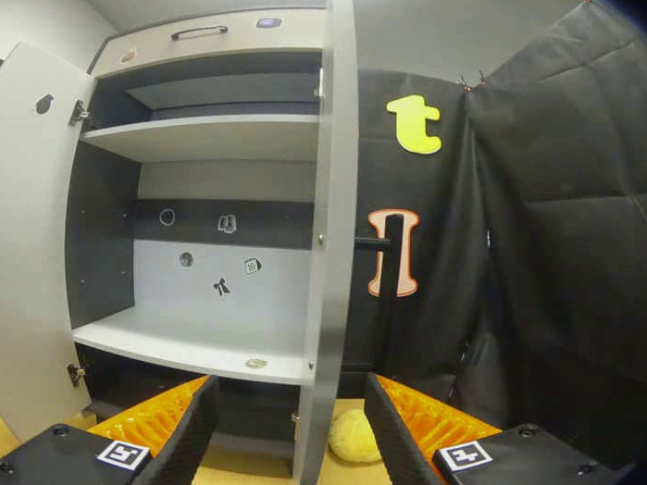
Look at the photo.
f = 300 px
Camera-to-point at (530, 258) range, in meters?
0.326
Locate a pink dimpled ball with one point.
Not in view
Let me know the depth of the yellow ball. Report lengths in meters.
0.250
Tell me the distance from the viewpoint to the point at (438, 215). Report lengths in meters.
0.466
